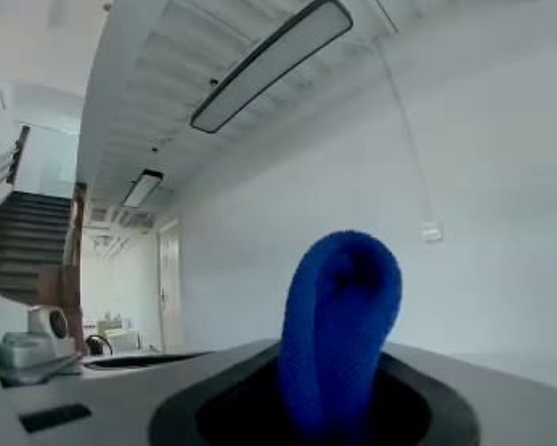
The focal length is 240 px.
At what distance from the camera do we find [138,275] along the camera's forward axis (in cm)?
534.8

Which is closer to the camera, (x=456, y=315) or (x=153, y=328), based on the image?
(x=456, y=315)

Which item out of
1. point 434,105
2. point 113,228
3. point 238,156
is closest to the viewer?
point 434,105

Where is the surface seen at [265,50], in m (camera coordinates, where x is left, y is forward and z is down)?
(0.083, 1.002, -0.811)

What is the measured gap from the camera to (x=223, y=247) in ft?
7.959

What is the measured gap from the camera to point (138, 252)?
5.474 m

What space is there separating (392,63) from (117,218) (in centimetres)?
519.3

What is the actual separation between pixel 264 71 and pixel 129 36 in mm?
795

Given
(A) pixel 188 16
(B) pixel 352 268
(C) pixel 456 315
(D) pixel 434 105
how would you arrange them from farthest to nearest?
(A) pixel 188 16 → (D) pixel 434 105 → (C) pixel 456 315 → (B) pixel 352 268

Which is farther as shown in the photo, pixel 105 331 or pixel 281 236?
pixel 105 331

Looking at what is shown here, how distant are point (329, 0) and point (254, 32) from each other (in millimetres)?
709

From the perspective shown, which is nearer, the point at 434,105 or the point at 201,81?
the point at 434,105

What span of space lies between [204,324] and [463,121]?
2.970 meters

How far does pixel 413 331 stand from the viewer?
99.4 centimetres

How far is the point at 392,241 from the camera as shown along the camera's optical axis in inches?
44.56

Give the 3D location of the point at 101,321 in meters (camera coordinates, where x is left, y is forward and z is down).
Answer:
(4.418, 5.250, 2.414)

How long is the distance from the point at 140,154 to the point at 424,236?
9.881ft

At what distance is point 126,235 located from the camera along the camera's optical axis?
17.017 ft

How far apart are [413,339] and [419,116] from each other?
1132 mm

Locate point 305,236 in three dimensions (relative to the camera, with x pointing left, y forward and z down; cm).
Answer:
(-18.0, 160.0, 9.2)

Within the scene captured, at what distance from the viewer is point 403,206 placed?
3.601ft

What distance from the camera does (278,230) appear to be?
1.822 metres

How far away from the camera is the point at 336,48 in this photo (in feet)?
4.539
